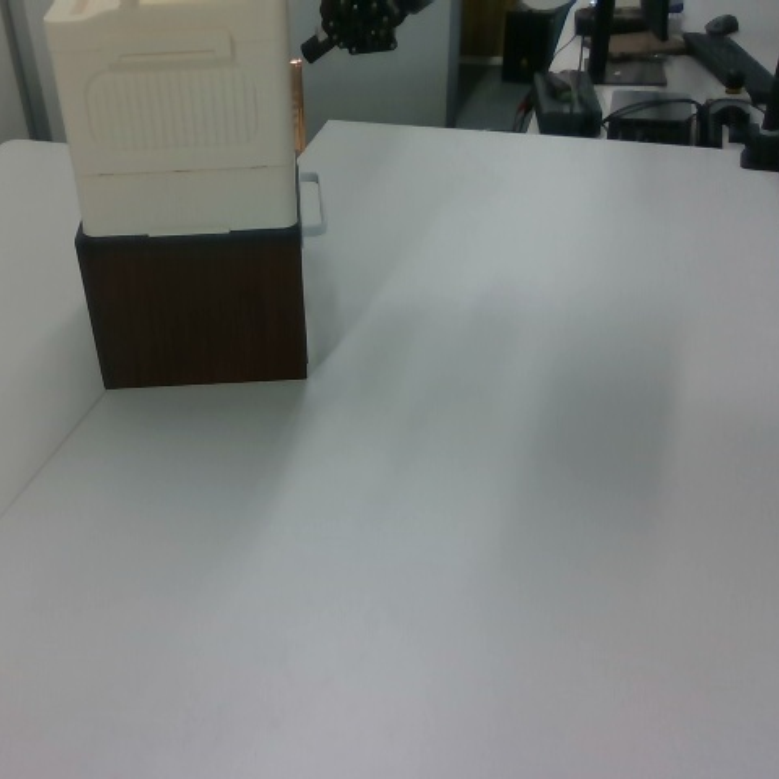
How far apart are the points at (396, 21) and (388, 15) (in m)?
0.01
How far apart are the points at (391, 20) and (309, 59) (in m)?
0.10
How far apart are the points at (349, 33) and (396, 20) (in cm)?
5.6
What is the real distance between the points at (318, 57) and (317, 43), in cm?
1.9
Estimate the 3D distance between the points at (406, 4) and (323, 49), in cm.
11.4
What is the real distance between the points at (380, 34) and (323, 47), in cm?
7.1
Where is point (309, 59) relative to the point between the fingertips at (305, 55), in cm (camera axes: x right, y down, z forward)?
0.4, 0.6, -0.7
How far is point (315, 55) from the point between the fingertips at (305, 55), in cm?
1.5
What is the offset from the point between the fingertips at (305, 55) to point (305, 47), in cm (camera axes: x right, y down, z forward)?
-0.1, -0.4, -1.6
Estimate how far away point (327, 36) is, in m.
1.16
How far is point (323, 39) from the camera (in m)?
1.16
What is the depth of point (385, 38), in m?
1.17
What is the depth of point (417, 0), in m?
1.10
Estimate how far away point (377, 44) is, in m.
1.17
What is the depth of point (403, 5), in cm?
110.3
